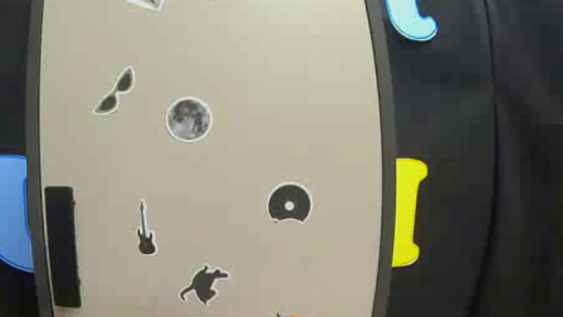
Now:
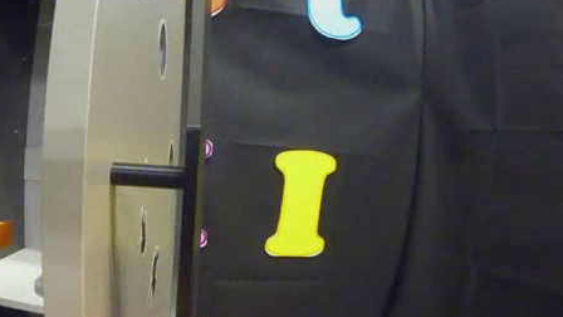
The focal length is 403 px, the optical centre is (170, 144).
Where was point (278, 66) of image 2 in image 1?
hidden
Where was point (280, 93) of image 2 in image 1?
hidden
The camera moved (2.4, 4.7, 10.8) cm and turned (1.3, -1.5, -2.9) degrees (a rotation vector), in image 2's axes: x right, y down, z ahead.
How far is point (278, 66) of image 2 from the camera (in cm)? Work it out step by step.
Same point in image 1: hidden, so can't triangulate
Depth by eye ≈ 92.2 cm
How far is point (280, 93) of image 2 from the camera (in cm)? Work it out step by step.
Same point in image 1: hidden, so can't triangulate
Depth by eye ≈ 92.4 cm
